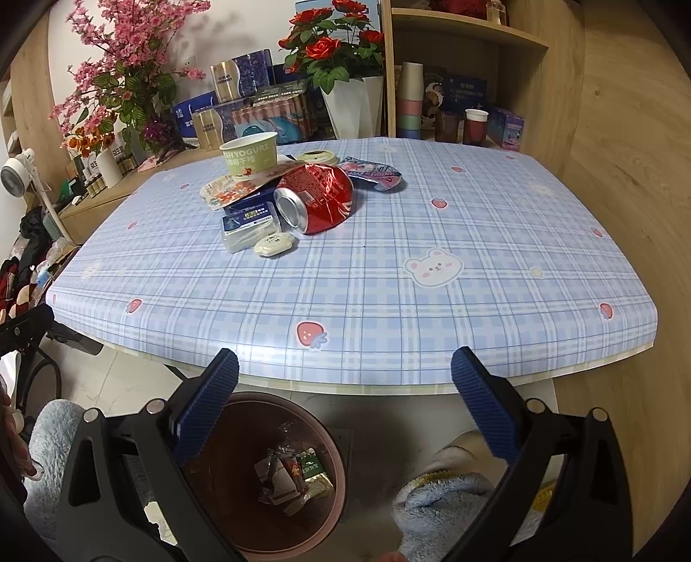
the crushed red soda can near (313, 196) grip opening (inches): 4
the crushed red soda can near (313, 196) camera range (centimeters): 35
